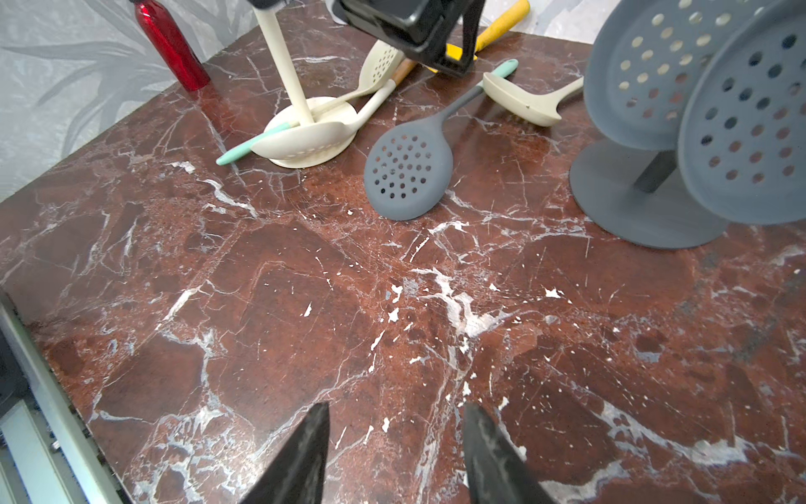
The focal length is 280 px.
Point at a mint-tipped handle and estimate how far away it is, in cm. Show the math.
Position in the image: (242, 149)
Edges: (216, 164), (289, 124)
Span in pixels = sqrt((289 - 216)^2 + (164 - 124)^2) = 83 px
Actual span ≈ 10.9 cm
Distance = focal length * actual span / span in pixels = 280 * 10.9 / 83 = 36.8 cm
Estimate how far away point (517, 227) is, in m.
0.289
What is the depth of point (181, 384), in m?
0.253
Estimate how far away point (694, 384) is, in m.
0.206
